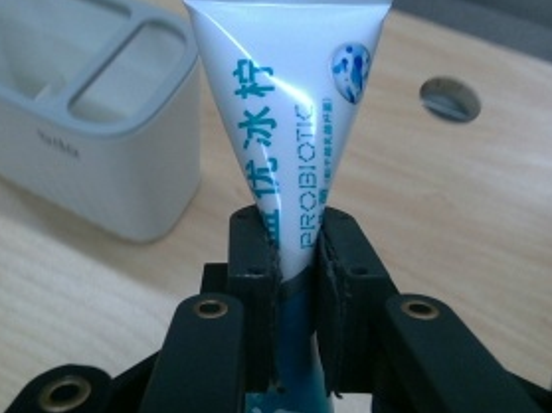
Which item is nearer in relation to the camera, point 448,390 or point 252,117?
point 448,390

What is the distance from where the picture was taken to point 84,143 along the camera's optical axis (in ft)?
0.56

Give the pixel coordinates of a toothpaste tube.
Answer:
(287, 103)

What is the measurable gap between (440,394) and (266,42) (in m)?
0.06

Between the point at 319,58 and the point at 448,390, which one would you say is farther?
the point at 319,58

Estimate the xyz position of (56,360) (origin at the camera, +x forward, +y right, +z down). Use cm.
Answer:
(22.3, -11.9, 8.3)

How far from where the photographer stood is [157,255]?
259mm

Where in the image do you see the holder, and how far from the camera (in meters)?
(78, 163), 0.190 meters

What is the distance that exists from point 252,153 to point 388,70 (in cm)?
31.3

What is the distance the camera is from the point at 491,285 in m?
0.28

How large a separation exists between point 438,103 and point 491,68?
0.07 m

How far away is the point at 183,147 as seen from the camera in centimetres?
22.1

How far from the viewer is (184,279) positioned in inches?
9.99

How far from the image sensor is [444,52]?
0.38 m

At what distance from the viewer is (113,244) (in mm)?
259

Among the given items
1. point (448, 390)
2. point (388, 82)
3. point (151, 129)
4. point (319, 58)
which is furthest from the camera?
point (388, 82)

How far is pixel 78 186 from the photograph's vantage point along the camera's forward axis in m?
0.22

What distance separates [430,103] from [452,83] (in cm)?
3.1

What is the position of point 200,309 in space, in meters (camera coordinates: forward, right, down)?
(0.071, -0.013, 0.017)
